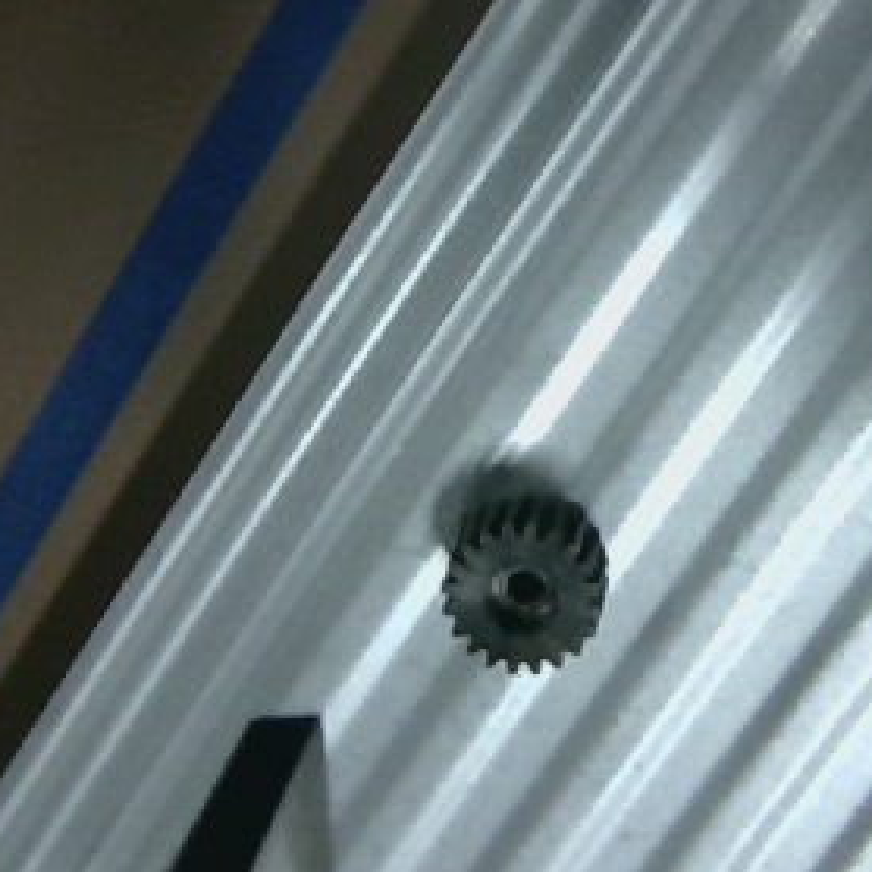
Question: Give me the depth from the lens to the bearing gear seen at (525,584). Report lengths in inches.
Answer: roughly 7.7 in

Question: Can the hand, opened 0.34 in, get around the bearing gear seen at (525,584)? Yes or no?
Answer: no

